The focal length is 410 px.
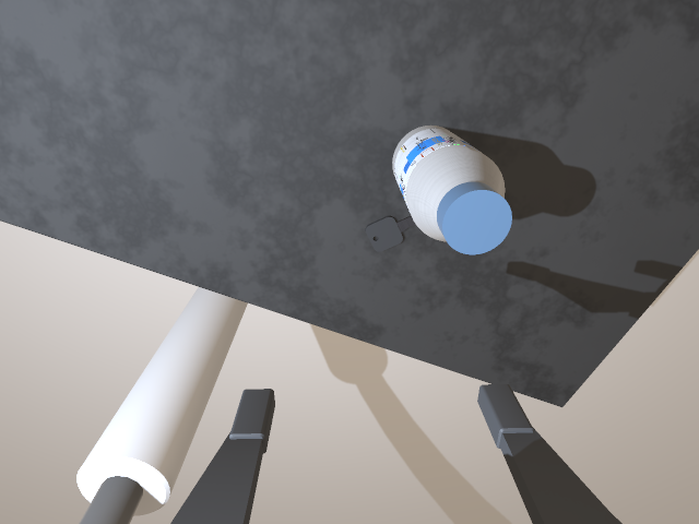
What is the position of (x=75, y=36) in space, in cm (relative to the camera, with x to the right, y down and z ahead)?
(-16.7, -13.8, 25.0)

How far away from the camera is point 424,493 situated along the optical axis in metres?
1.842

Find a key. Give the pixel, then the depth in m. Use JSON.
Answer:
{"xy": [388, 231], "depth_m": 0.305}

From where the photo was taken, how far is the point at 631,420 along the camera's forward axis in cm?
165.2

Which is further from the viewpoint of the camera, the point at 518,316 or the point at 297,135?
the point at 518,316

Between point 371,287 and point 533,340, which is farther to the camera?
point 533,340

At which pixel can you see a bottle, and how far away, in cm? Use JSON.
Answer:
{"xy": [452, 190], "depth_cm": 18.2}

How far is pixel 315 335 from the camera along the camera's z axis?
1456 mm

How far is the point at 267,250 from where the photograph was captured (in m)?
0.314

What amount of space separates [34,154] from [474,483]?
200.8 centimetres

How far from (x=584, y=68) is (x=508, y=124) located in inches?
2.16

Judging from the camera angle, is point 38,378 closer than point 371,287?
No

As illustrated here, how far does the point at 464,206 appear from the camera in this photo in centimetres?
17.5

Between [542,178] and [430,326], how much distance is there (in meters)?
0.144

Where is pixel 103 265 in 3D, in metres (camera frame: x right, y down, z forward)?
(-0.797, 0.012, 1.328)

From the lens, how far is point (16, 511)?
1.874 m

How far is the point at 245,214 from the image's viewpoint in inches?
11.87

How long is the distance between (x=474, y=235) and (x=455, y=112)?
0.127 meters

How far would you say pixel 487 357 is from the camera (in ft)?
1.186
